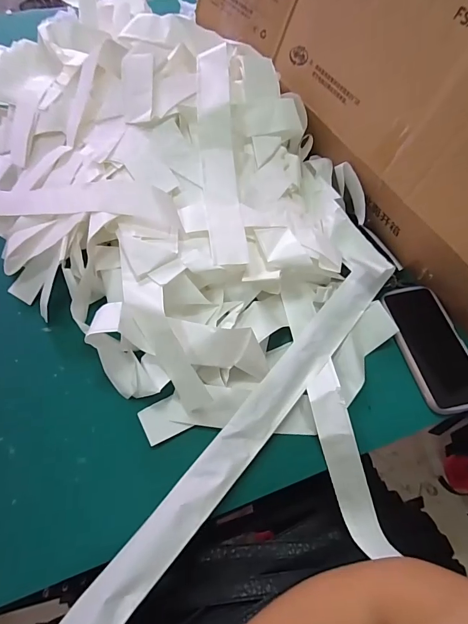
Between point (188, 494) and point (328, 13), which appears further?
point (328, 13)

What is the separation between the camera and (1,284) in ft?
1.660

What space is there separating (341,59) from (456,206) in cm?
27.0

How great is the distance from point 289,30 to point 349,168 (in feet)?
0.851

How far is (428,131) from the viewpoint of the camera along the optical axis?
17.75 inches

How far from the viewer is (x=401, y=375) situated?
471mm

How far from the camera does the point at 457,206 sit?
452mm

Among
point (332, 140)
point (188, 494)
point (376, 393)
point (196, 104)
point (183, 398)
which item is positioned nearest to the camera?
point (188, 494)

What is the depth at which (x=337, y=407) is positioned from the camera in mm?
404

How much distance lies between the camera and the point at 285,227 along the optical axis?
0.474 metres

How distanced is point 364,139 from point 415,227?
5.68 inches

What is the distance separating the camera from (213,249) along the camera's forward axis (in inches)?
17.34

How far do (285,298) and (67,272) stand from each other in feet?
0.893

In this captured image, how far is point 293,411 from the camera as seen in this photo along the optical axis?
0.431m

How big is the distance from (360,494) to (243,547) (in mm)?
148

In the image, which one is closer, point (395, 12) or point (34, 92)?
point (395, 12)

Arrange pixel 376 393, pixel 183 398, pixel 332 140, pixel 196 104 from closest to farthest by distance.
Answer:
pixel 183 398 < pixel 376 393 < pixel 196 104 < pixel 332 140

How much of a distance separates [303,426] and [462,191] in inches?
13.37

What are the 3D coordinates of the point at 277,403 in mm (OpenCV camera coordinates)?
(48, 102, 411)

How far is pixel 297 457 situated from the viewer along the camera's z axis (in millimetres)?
413

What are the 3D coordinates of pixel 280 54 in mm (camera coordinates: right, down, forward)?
(77, -425, 614)

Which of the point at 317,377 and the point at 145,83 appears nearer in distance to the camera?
the point at 317,377

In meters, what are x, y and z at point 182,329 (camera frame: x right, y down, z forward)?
(-0.056, 0.019, 0.410)
